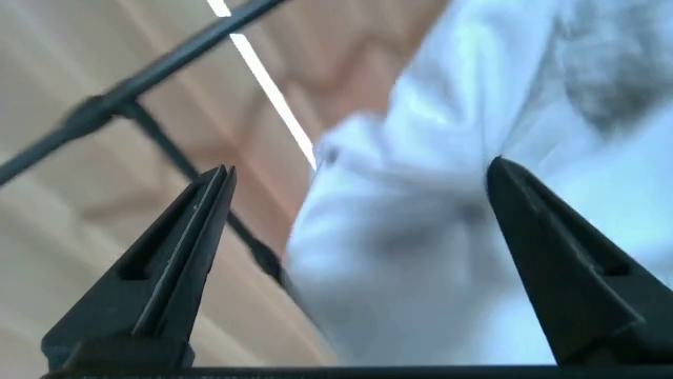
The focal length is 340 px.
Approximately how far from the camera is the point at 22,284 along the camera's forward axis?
2.192 feet

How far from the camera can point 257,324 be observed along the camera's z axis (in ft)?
2.929

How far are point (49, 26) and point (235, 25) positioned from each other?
1.034 ft

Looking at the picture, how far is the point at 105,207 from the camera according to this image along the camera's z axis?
25.08 inches

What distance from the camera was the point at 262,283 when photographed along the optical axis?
34.14 inches

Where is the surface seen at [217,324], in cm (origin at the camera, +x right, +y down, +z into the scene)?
(-26.7, 32.7, 82.7)

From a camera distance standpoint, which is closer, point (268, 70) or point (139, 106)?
point (139, 106)

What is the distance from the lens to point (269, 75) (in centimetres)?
61.2

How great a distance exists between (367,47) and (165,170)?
46.0cm

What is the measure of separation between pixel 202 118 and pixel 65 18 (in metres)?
0.237

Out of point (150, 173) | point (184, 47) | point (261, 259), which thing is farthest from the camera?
point (150, 173)

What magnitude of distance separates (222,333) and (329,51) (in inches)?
27.64

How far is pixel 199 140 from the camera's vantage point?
2.144 feet

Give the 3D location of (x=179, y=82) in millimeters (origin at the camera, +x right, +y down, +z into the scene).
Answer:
(-265, -190, 613)

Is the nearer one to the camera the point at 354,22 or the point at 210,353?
the point at 354,22

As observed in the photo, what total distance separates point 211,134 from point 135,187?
0.585 feet

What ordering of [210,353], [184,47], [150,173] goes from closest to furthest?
[184,47], [150,173], [210,353]

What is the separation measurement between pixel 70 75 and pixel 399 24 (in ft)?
1.854

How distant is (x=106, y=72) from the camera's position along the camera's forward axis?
544 millimetres

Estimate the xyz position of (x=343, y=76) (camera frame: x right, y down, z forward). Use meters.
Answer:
(0.030, -0.222, 0.677)

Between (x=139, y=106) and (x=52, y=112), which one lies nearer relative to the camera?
(x=139, y=106)

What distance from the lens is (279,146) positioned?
0.689 meters

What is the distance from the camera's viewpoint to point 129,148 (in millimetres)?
635
